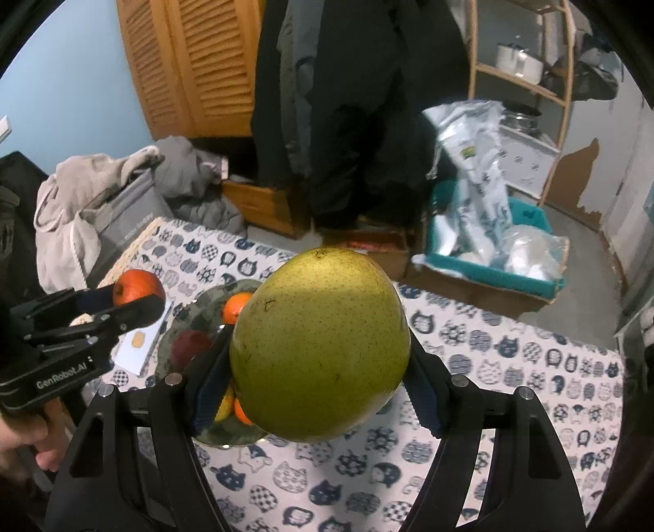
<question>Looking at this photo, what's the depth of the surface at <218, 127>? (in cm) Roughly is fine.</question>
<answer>71 cm from the camera.</answer>
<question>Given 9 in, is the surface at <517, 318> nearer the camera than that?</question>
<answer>nope</answer>
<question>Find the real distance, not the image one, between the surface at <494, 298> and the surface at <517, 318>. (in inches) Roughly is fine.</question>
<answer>My estimate is 5 in.</answer>
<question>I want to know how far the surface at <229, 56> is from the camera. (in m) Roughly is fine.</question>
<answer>It's 0.49 m away.</answer>
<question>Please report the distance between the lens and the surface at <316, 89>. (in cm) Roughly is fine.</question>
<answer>It's roughly 41 cm from the lens.</answer>
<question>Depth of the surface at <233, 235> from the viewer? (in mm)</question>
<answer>The surface at <233, 235> sits about 479 mm away.</answer>
